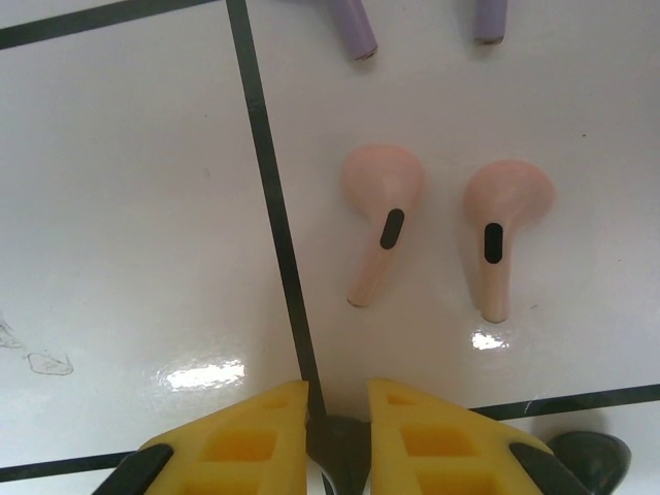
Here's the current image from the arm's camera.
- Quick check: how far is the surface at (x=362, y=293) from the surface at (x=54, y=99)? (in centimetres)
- Approximately 7.9 centimetres.
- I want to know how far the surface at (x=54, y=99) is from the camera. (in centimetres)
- Close to 8.7 centimetres.
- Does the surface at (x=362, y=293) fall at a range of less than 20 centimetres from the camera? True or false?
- True
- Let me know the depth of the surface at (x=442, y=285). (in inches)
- Estimated at 3.5 inches.
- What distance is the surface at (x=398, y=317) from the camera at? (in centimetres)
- The camera is 9.1 centimetres from the surface at (x=398, y=317).
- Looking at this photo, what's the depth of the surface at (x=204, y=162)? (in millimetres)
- 88 millimetres.
